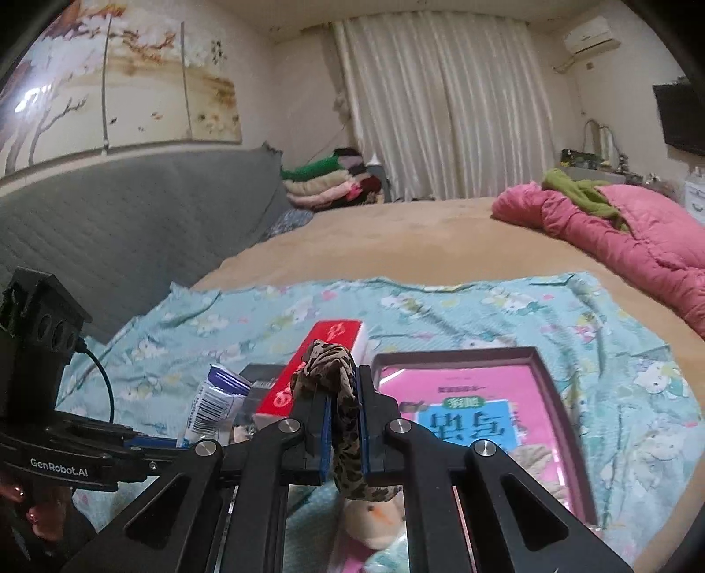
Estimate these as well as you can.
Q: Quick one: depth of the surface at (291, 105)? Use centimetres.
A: about 231.3 centimetres
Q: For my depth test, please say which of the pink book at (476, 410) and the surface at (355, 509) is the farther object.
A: the pink book at (476, 410)
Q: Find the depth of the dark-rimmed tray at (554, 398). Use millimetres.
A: about 225 millimetres
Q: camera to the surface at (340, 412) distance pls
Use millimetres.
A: about 97 millimetres
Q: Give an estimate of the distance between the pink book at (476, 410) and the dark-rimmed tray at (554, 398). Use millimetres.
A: about 97 millimetres
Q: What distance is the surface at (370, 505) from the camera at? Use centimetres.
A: about 16.5 centimetres
